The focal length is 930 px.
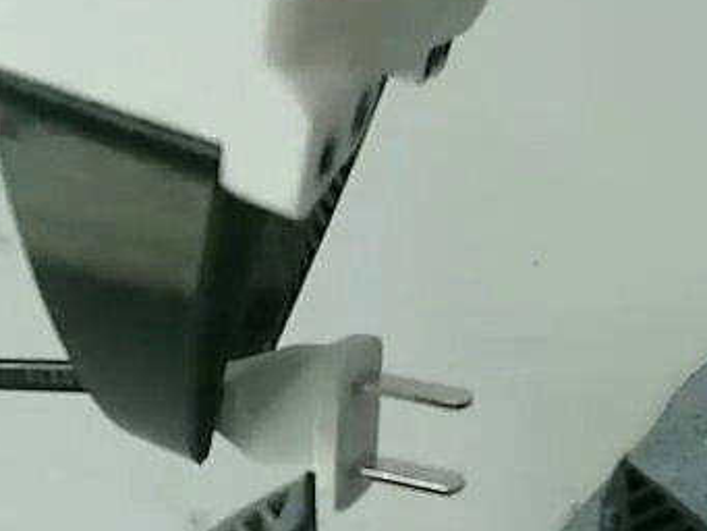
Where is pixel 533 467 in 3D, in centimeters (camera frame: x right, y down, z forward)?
(11.0, 12.3, 55.7)

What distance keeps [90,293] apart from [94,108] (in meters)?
0.025

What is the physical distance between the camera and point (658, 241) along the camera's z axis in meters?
0.600

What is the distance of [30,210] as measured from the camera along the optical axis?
10.0 centimetres

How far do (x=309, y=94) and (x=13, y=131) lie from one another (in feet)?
0.100

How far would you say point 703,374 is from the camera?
1.924 ft

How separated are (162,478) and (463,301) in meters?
0.200

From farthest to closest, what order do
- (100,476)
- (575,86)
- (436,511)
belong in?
(575,86)
(436,511)
(100,476)

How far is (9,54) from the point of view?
0.090 meters

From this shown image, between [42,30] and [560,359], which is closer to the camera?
[42,30]

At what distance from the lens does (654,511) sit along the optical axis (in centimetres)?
11.0

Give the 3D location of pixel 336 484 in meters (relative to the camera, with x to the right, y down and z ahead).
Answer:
(-0.002, 0.030, 0.125)

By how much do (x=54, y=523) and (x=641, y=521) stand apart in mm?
435

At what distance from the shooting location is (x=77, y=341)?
0.113 metres

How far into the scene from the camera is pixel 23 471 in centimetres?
48.5

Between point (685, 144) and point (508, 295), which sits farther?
point (685, 144)

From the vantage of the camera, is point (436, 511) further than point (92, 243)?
Yes

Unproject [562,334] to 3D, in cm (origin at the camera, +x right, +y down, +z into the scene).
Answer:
(13.0, 4.3, 57.3)

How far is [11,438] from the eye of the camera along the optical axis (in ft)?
1.592

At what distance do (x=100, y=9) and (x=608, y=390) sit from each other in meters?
0.535

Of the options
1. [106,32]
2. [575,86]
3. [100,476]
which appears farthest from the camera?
[575,86]

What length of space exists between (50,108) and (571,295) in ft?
1.691

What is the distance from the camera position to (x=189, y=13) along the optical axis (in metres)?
0.082
